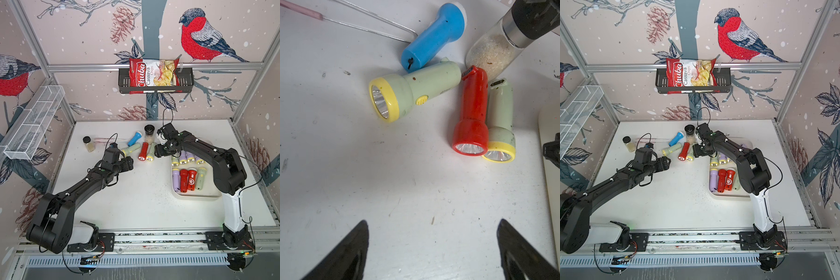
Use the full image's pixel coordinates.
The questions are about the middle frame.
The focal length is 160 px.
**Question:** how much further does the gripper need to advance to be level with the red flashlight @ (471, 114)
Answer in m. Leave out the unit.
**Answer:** 0.13

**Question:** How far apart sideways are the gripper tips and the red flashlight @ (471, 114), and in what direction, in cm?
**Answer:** 5 to the right

